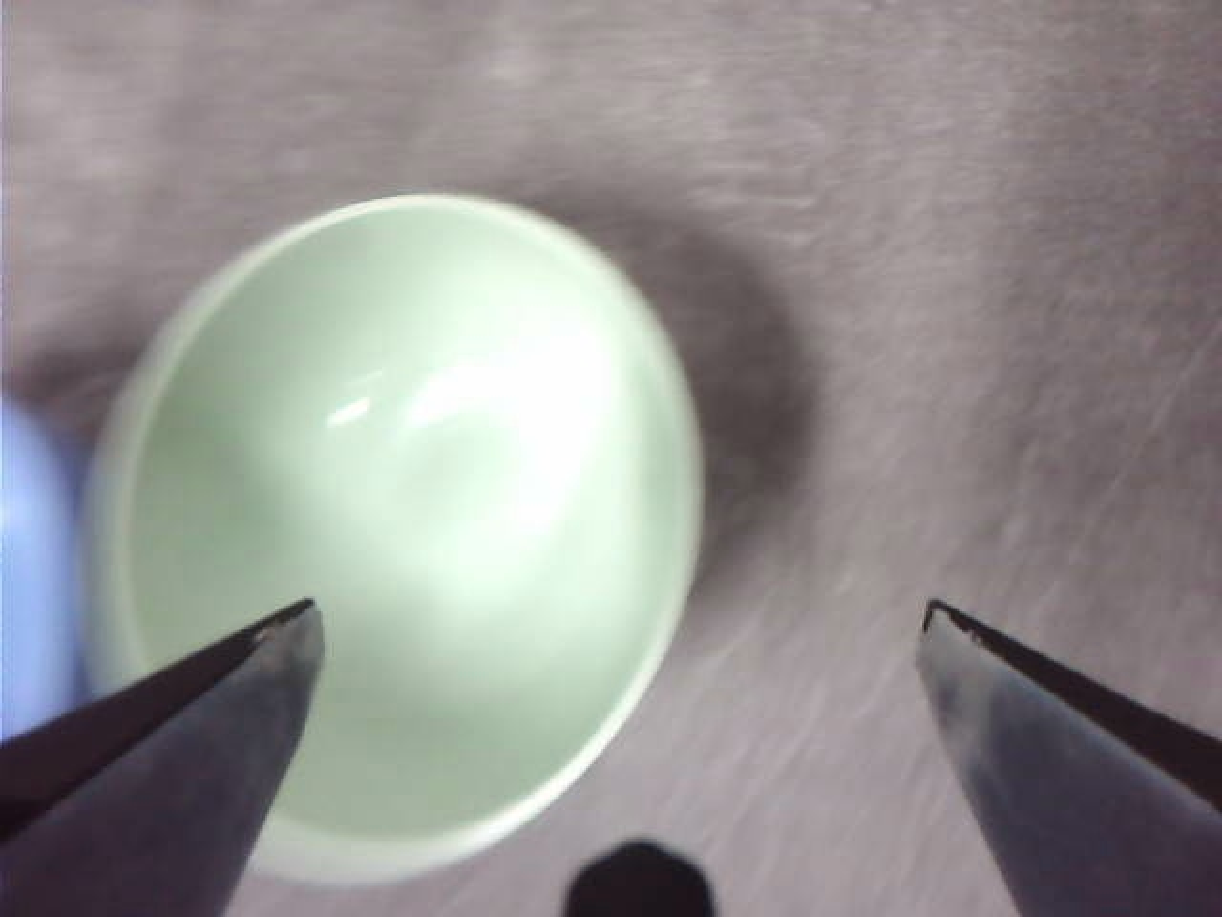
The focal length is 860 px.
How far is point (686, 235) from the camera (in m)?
0.229
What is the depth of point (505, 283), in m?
0.195
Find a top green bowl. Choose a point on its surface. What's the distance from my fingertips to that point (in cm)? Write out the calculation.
Where the fingertips would meet: pixel (625, 621), depth ≈ 13.4 cm
Top green bowl: pixel (417, 419), depth ≈ 22.4 cm
Forward = object depth - fingertip depth = 22.4 - 13.4 = 9.0 cm
Right of the fingertips ≈ -5.4 cm
Down from the fingertips ≈ -3.5 cm
Distance = sqrt(forward^2 + right^2 + down^2) = sqrt(9.0^2 + (-5.4)^2 + (-3.5)^2) = 11.1 cm
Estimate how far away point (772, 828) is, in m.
0.082
